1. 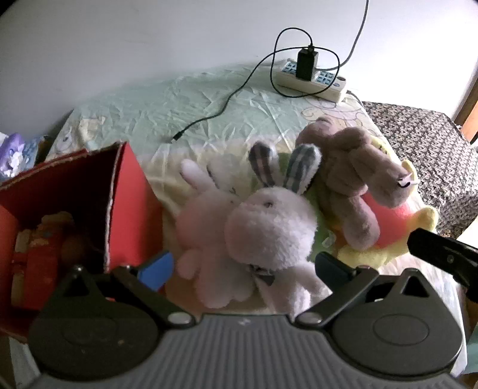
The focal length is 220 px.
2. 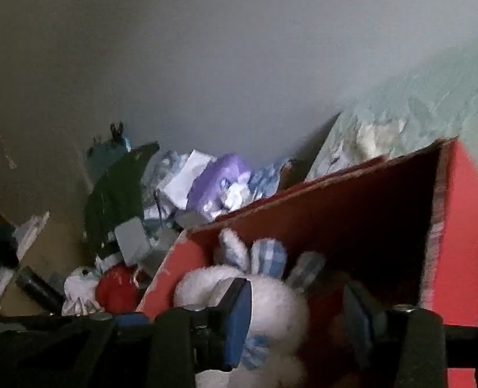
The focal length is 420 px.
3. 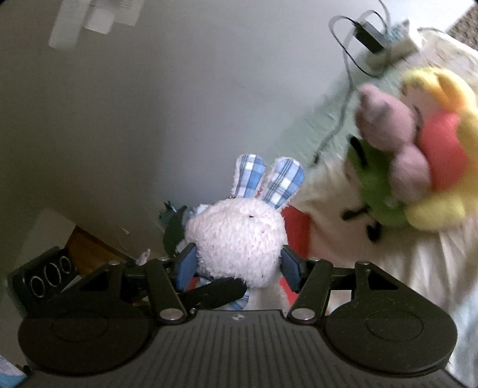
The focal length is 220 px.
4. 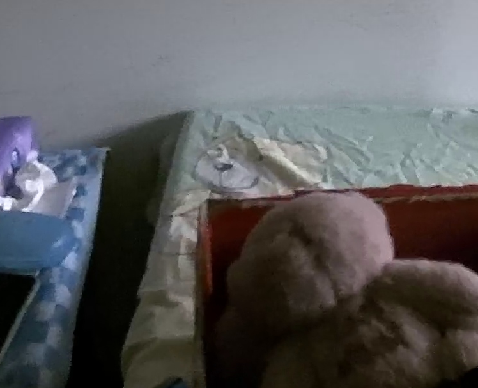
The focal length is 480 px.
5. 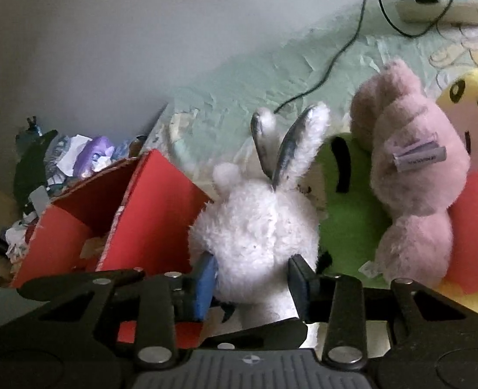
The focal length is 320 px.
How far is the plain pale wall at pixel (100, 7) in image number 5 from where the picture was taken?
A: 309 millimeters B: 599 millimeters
B

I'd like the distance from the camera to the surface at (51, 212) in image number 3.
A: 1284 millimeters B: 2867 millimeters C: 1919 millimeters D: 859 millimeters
C

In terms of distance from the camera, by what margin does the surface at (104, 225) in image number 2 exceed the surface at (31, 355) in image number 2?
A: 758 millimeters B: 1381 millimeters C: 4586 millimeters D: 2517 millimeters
A

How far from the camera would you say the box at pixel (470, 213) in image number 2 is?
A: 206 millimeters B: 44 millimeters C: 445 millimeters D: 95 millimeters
A

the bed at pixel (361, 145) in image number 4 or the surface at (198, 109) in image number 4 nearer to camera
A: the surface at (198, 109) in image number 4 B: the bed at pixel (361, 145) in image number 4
B

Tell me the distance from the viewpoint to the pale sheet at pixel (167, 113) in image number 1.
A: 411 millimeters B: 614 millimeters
A

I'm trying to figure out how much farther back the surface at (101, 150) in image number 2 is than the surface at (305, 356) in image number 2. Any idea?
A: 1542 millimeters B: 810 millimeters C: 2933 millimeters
B

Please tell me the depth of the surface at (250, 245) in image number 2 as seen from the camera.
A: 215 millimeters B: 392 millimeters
B

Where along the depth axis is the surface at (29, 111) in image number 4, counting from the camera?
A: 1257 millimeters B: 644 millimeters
B

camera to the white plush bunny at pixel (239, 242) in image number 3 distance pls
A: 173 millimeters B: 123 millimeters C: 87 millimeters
B

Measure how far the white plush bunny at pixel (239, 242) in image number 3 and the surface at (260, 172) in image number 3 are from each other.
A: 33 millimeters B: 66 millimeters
B

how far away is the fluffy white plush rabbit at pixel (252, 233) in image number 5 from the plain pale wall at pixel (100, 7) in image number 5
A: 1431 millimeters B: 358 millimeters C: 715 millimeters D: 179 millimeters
C

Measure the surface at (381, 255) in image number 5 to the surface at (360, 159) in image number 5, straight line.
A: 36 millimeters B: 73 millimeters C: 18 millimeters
B

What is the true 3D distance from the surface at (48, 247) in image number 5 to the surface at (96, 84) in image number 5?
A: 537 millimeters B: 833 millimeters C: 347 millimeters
A

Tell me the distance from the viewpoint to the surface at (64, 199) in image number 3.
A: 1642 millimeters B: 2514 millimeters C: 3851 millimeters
A

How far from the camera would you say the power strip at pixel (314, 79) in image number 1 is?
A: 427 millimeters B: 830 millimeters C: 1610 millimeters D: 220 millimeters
A

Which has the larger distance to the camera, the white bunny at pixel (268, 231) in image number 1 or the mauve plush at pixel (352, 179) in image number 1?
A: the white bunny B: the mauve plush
B

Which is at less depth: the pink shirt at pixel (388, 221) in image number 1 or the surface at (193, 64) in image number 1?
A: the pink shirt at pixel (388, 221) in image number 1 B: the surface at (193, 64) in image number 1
A

